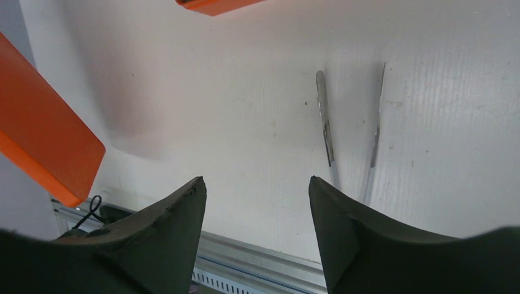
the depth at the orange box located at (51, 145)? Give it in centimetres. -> 31.6 centimetres.
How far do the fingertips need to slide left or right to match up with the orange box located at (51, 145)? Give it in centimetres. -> Best guess: 25.1 centimetres left.
